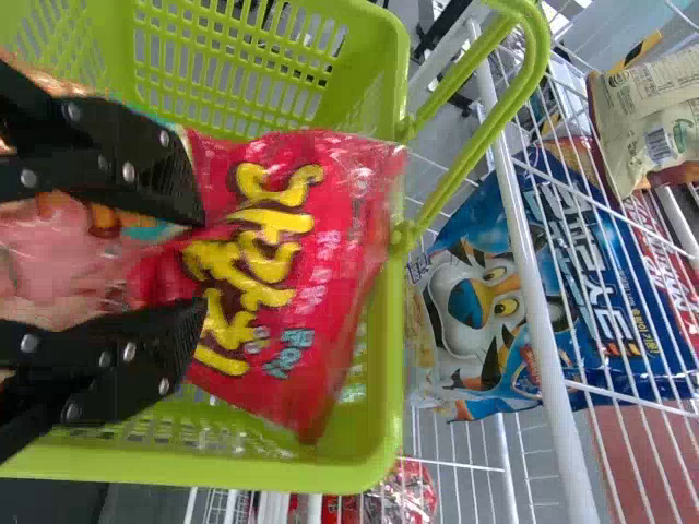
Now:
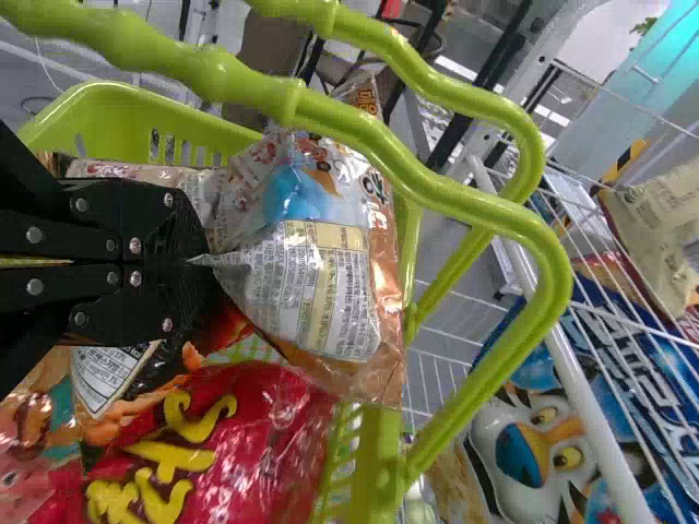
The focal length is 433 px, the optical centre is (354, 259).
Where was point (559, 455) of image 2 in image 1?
[500, 304]
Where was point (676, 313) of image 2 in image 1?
[624, 195]
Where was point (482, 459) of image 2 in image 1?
[436, 305]
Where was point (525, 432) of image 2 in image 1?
[476, 286]
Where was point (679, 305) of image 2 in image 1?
[629, 187]
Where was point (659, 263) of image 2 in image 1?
[622, 148]
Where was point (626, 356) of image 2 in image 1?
[572, 229]
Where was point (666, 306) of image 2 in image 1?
[617, 188]
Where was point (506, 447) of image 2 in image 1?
[458, 297]
